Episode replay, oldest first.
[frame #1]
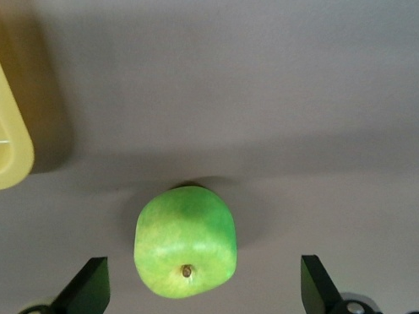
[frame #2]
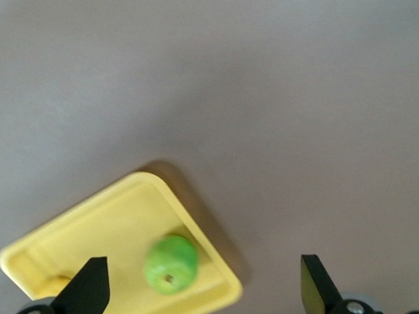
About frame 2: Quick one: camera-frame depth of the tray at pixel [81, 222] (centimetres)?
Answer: 52.0 cm
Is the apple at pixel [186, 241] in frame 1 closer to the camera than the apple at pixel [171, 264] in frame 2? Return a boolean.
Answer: true
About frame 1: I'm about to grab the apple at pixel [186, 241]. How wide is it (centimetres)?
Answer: 7.5 cm
